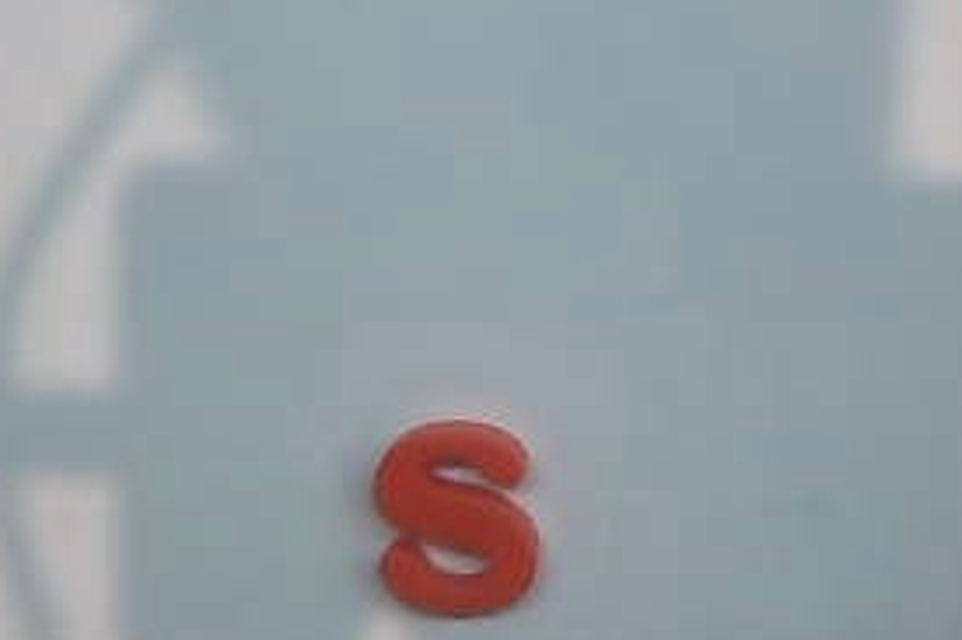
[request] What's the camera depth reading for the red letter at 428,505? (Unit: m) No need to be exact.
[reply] about 0.19 m
